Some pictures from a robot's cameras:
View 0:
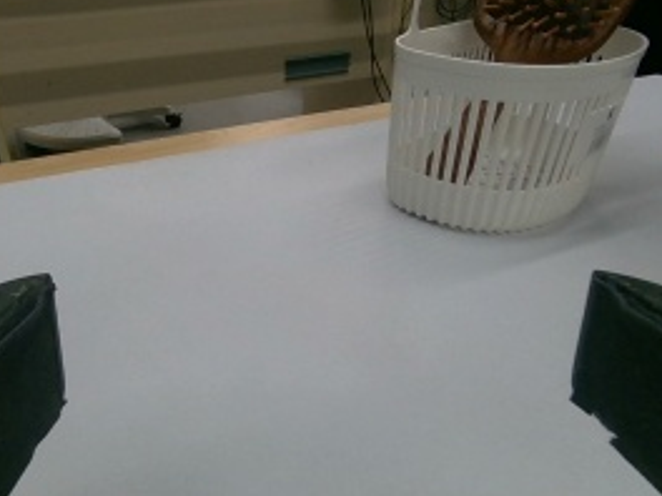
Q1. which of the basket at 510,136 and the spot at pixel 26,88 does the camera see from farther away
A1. The spot at pixel 26,88.

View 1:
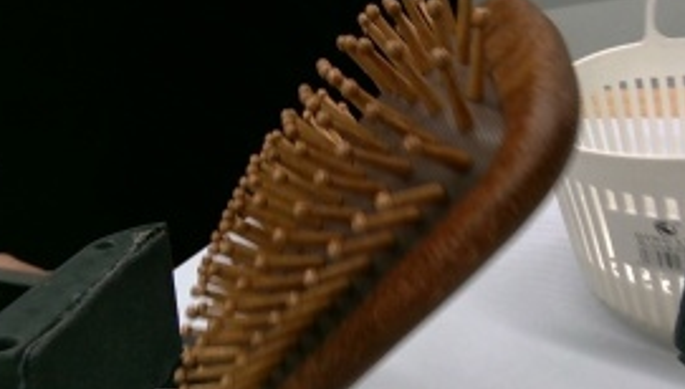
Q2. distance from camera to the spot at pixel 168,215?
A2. 136.6 centimetres.

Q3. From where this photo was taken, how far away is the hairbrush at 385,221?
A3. 9.5 centimetres.

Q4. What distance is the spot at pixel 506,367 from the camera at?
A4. 26.2 centimetres.

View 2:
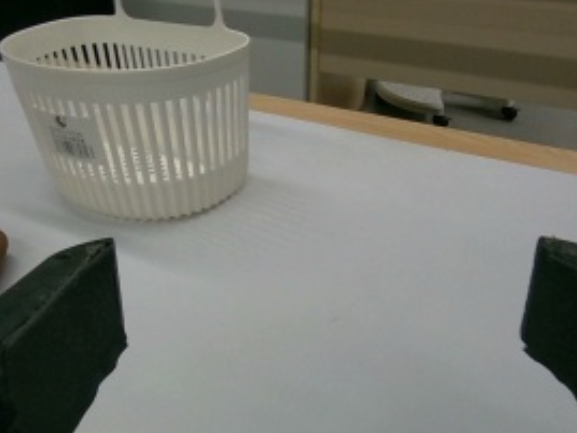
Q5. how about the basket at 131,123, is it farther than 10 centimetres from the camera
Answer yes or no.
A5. Yes.

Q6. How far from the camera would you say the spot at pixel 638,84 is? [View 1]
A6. 28.3 centimetres.

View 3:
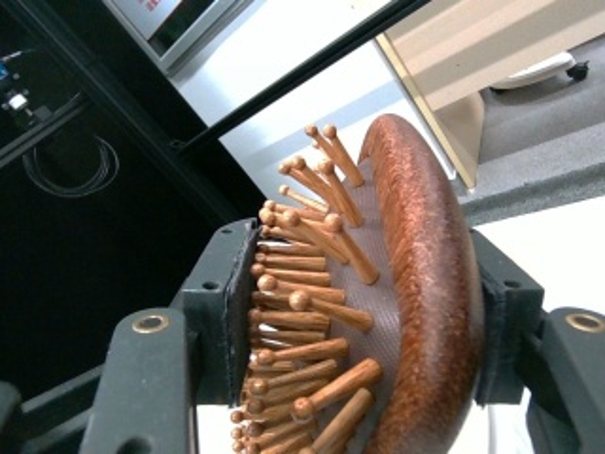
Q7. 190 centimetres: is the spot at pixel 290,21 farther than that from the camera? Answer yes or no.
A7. No.

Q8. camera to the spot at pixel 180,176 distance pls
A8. 141.6 centimetres.

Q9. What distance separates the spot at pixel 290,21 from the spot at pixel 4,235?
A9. 102.8 centimetres.

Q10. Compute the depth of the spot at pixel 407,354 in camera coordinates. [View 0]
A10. 24.8 centimetres.

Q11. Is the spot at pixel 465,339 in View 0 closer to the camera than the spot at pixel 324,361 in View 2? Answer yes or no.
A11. No.

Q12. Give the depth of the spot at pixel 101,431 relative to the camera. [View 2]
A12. 18.1 centimetres.

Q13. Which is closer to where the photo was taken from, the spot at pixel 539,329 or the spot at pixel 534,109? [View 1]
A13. The spot at pixel 534,109.

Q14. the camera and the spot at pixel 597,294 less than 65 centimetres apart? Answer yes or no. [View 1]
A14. Yes.

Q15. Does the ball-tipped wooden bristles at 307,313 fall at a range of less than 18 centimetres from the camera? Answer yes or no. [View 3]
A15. Yes.

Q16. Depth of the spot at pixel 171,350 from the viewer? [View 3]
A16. 6.5 centimetres.

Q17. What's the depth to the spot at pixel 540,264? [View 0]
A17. 31.9 centimetres.

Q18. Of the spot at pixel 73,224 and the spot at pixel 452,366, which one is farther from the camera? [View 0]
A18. The spot at pixel 73,224.

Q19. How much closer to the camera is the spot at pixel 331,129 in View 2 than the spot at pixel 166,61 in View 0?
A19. 95.6 centimetres.

